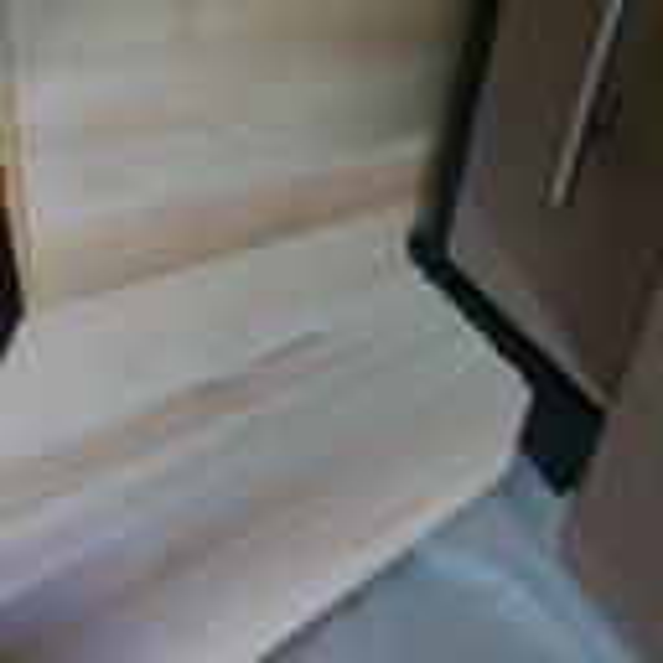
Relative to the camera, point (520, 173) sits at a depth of 0.447 metres.
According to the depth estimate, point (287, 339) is 0.461 metres from the camera.
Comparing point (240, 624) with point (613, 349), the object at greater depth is point (240, 624).
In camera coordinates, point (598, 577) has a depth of 0.330 metres.
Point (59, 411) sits 0.357 metres from the camera.
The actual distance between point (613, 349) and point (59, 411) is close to 0.337 metres.
